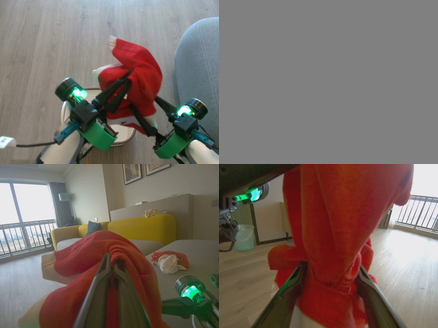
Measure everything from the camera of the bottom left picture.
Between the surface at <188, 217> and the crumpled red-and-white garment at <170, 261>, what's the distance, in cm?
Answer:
Approx. 99.0 centimeters
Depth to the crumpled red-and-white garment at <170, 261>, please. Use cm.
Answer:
Approx. 52.1 centimeters
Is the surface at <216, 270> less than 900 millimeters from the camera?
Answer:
Yep
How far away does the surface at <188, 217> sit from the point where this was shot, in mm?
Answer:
Approx. 1197 millimeters
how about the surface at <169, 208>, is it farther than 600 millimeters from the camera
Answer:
Yep
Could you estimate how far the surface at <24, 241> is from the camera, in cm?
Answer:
Approx. 292.9 centimeters
